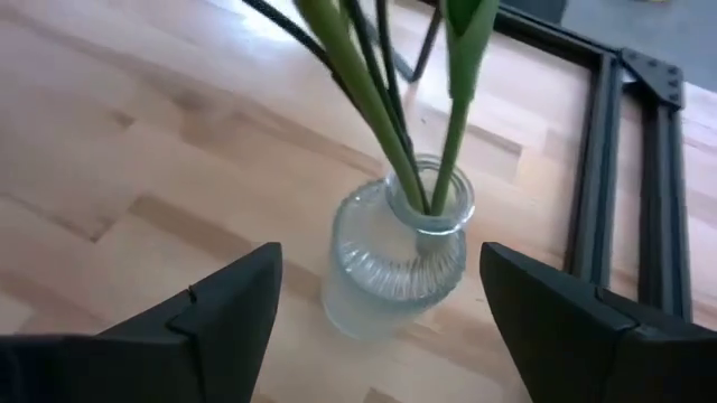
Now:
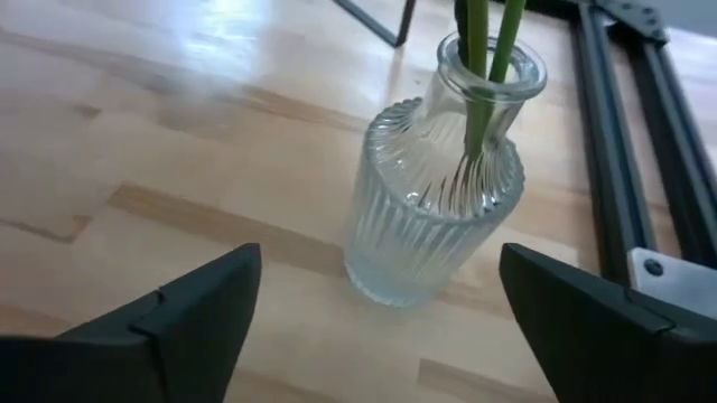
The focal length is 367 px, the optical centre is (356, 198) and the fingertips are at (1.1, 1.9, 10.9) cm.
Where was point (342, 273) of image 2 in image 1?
[318, 302]
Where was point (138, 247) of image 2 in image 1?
[150, 254]
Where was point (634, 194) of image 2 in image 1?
[601, 260]
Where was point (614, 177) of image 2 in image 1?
[586, 241]
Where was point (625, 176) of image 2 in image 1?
[597, 241]
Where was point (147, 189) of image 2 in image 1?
[164, 201]
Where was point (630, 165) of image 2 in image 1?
[605, 231]
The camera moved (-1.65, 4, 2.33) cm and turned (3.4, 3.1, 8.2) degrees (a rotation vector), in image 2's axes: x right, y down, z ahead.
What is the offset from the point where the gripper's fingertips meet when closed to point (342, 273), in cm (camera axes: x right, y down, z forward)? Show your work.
Match in image 1: (318, 302)
Lens distortion: small
Without the rotation = (318, 302) rotated by (-3.4, -3.1, -8.2) degrees = (314, 333)
Parallax in y = 333 - 273 = 60 px
Pixels from centre = 333 - 198 = 135 px
Depth = (focal length * move down - pixels from centre * move ahead) / parallax = (367 * 4 - 135 * 2.33) / 60 = (1468 - 314.55) / 60 = 1153.45 / 60 = 19.2 cm
Right of the camera = (x - centre x) * depth / focal length = (342 - 356) * 19.2 / 367 = -0.7 cm
Down from the camera = (y - centre y) * depth / focal length = (273 - 198) * 19.2 / 367 = 3.9 cm
From the fingertips = (right, down, depth) - fingertips = (-0.7, 3.9, 19.2) - (1.1, 1.9, 10.9) = (-1.8, 2.0, 8.3) cm
Between the fingers? no
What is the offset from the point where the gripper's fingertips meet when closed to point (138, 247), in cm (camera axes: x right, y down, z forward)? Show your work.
Match in image 1: (150, 254)
Lens distortion: small
Without the rotation = (150, 254) rotated by (-3.4, -3.1, -8.2) degrees = (132, 310)
Parallax in y = 310 - 247 = 63 px
Pixels from centre = 310 - 198 = 112 px
Depth = (focal length * move down - pixels from centre * move ahead) / parallax = (367 * 4 - 112 * 2.33) / 63 = (1468 - 260.96) / 63 = 1207.04 / 63 = 19.2 cm
Right of the camera ≈ -11.5 cm
Down from the camera ≈ 2.7 cm
From the fingertips = (right, down, depth) - fingertips = (-11.5, 2.7, 19.2) - (1.1, 1.9, 10.9) = (-12.6, 0.8, 8.3) cm
Between the fingers? no
